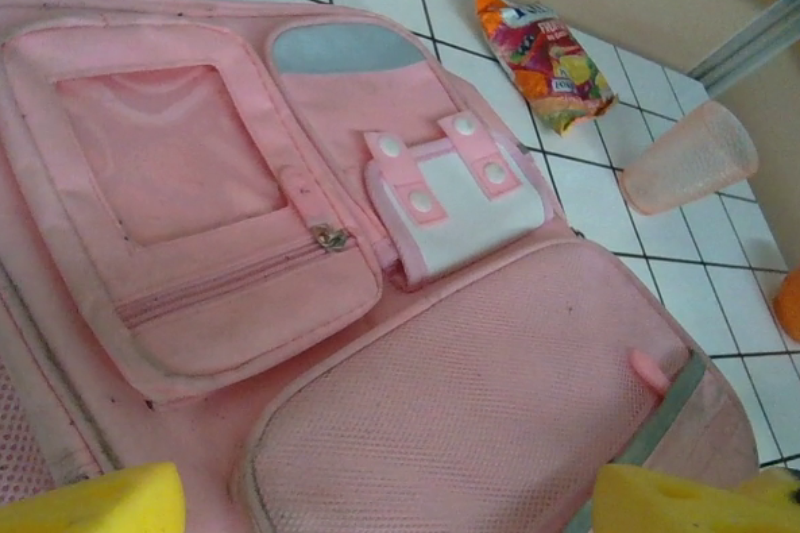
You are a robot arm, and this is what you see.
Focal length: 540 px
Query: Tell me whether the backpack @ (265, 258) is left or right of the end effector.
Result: Should be left.
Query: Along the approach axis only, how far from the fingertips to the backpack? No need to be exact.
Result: 12 cm.
